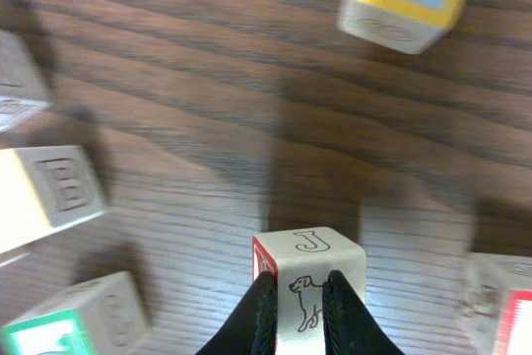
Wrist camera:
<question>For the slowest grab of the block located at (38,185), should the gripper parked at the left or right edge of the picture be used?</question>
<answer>Right.</answer>
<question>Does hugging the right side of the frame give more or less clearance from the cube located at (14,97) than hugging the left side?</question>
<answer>More.</answer>
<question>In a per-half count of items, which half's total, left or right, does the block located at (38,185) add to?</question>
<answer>Left.</answer>
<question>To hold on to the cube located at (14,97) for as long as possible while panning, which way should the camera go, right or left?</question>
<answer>Left.</answer>
